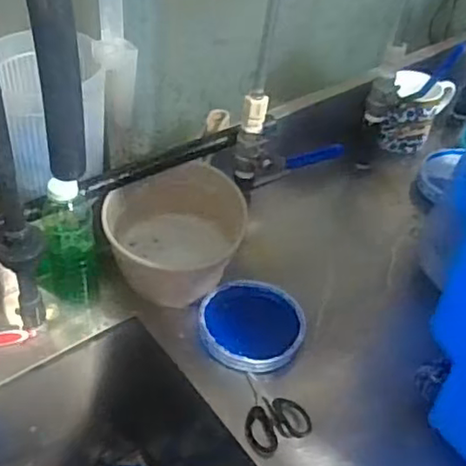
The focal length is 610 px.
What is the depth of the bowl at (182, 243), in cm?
75.2
